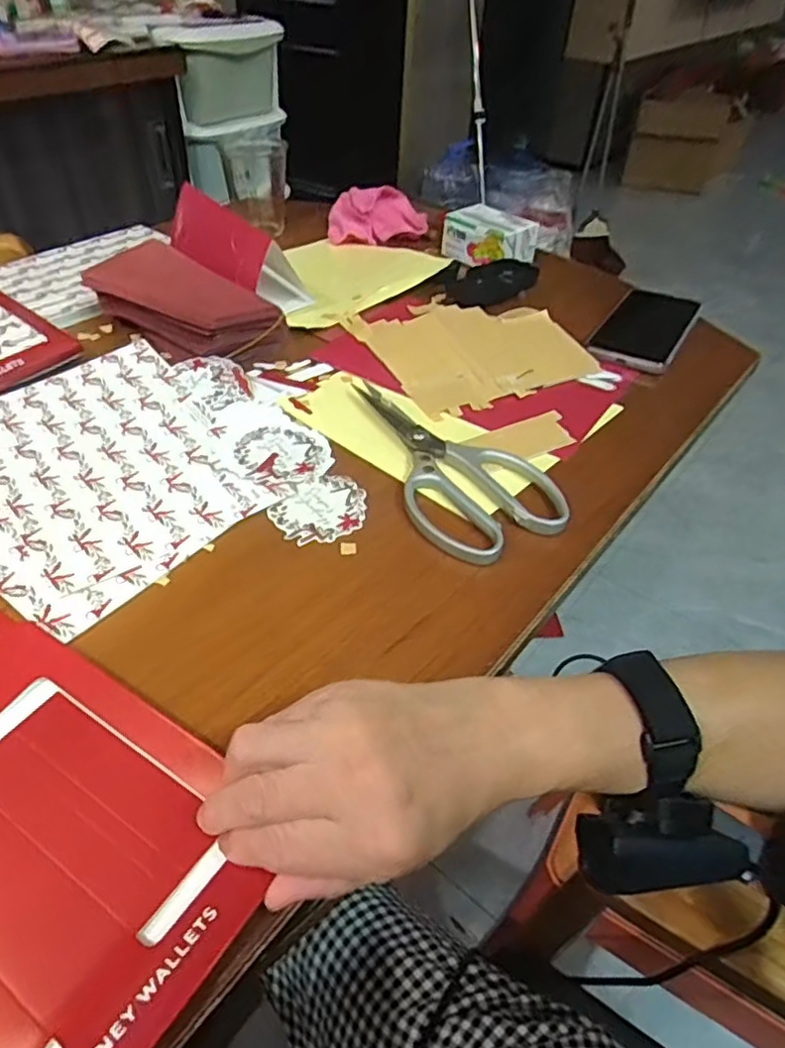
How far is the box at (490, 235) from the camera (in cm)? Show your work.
Edges: (442, 232), (537, 240)
True size across the view ≈ 11.6 cm
Size in pixels = √((537 - 442)² + (240 - 232)²) = 95 px
Focal length ≈ 630 px
Distance = focal length × true size / size in pixels = 630 × 11.6 / 95 = 76.9 cm
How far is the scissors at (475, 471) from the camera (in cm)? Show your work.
Edges: (356, 393), (562, 493)
True size across the view ≈ 18.0 cm
Size in pixels = √((562 - 356)² + (493 - 393)²) = 229 px
Distance = focal length × true size / size in pixels = 630 × 18.0 / 229 = 49.5 cm
